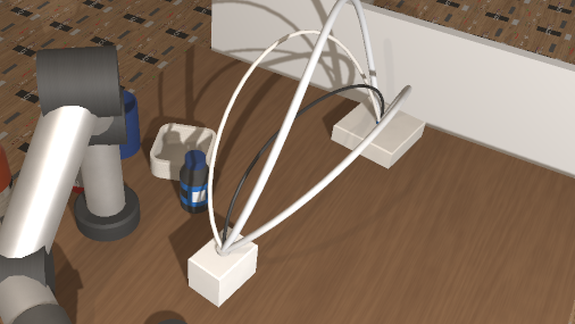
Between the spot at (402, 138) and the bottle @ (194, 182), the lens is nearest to the bottle @ (194, 182).
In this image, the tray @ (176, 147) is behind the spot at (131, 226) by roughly 0.156 metres.
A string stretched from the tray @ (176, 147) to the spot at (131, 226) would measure 0.199 metres.
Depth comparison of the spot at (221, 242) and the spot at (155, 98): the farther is the spot at (155, 98).
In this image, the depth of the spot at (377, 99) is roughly 1.106 metres.
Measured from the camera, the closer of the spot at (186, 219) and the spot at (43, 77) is the spot at (43, 77).
